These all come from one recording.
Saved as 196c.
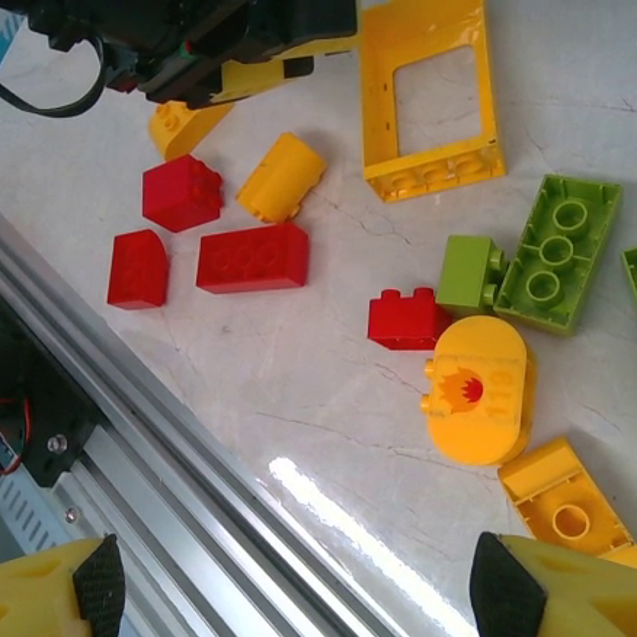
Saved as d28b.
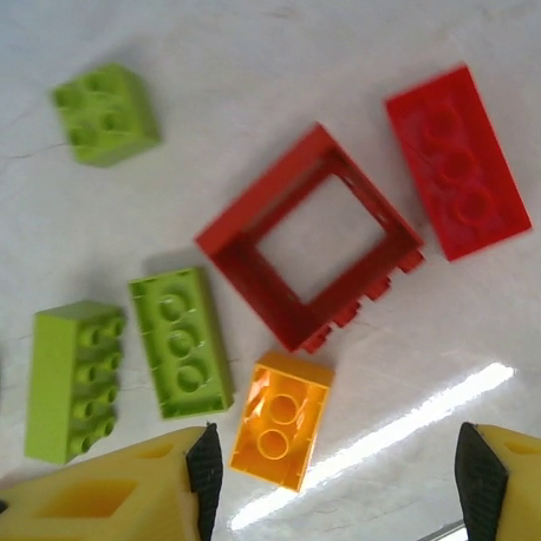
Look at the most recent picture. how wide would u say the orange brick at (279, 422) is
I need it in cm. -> ~3.1 centimeters
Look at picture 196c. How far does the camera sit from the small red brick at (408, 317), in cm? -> ~26.0 centimeters
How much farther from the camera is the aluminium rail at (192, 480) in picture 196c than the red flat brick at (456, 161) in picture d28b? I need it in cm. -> 17.7 centimeters
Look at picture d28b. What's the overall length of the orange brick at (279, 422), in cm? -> ~5.1 centimeters
